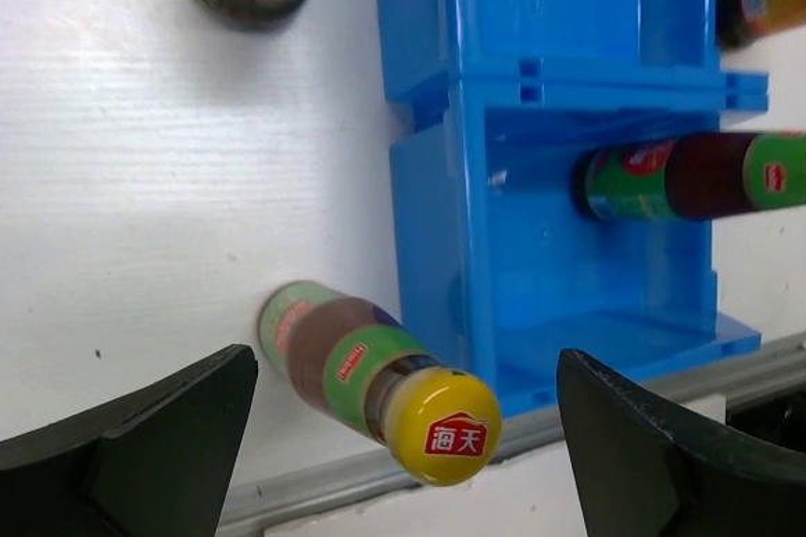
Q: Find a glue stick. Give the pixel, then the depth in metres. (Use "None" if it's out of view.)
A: None
